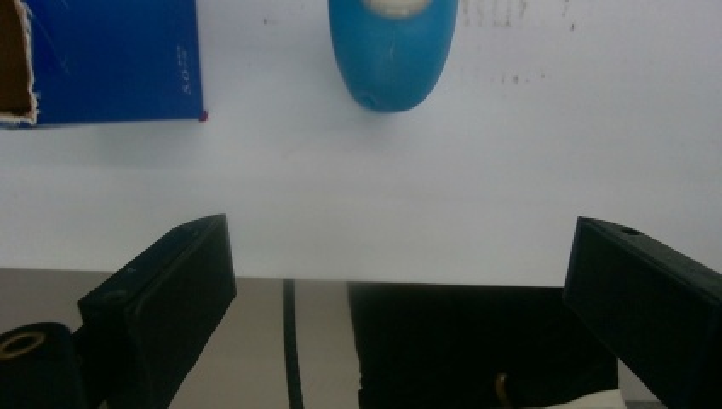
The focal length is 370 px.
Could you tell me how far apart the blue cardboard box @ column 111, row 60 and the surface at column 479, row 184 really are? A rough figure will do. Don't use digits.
two hundred seventy-nine millimetres
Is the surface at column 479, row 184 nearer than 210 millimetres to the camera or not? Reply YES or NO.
NO
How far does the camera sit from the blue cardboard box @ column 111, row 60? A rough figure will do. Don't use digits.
one hundred ninety-one millimetres
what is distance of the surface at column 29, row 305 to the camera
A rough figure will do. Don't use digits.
eight hundred sixty-six millimetres
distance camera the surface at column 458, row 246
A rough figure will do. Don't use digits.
three hundred forty millimetres
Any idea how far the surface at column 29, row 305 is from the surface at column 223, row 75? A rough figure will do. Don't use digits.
nine hundred forty-one millimetres
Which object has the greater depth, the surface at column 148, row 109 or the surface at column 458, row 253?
the surface at column 458, row 253
